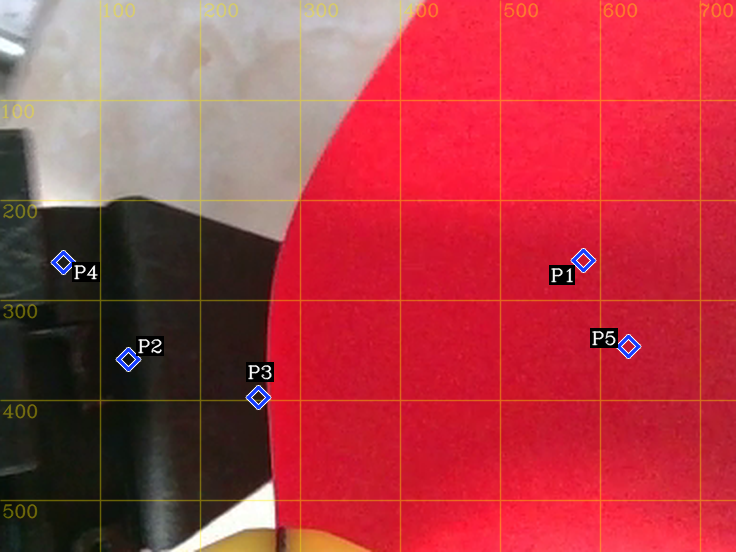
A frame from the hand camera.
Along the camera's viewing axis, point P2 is 11.9 cm out.
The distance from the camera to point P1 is 13.9 cm.
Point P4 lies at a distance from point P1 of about 9.0 cm.
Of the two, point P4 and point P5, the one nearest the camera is point P4.
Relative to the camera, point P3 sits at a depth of 12.9 cm.
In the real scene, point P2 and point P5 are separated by 8.7 cm, point to point.
